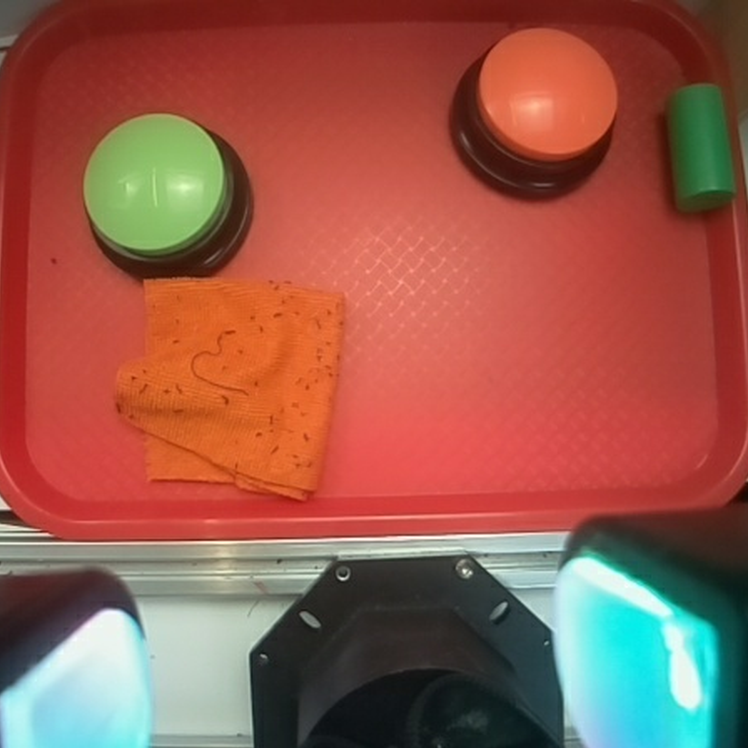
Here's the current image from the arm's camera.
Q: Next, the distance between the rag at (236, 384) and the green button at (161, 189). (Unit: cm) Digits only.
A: 10
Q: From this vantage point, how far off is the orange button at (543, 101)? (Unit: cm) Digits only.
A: 26
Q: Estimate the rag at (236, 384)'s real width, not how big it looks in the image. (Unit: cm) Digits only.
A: 10
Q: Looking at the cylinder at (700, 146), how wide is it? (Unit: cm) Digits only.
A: 3
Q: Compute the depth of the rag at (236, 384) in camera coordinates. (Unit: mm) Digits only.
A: 262
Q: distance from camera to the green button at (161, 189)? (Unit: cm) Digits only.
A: 26
